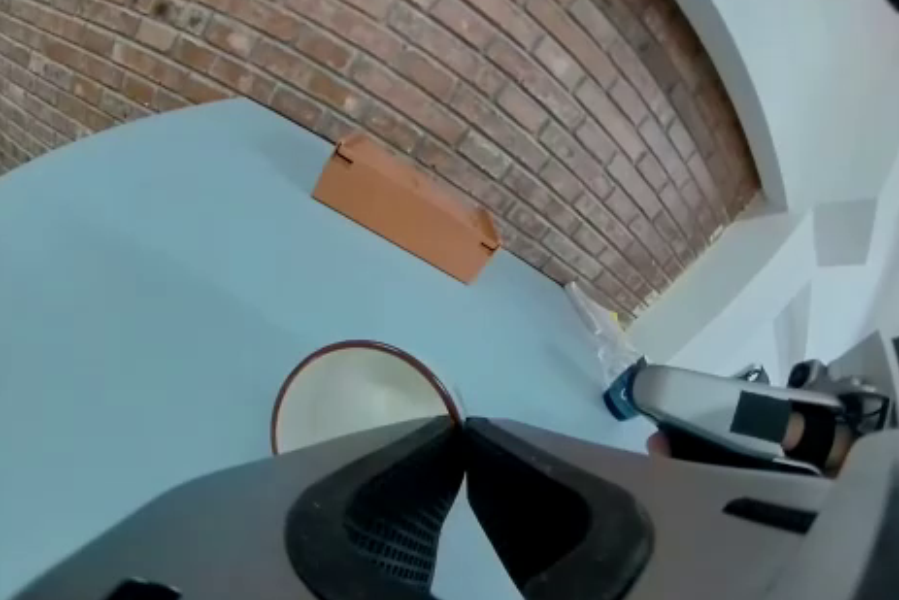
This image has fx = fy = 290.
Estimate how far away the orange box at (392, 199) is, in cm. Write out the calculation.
Actual span ≈ 23.5 cm
Endpoints: (329, 161), (490, 258)
Span in the image = √((490 - 329)² + (258 - 161)²) = 188 px
Distance from the camera = focal length · actual span / span in the image = 290 · 23.5 / 188 = 36.2 cm
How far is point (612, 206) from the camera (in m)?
0.659
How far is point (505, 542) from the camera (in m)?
0.083
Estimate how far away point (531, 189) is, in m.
0.613
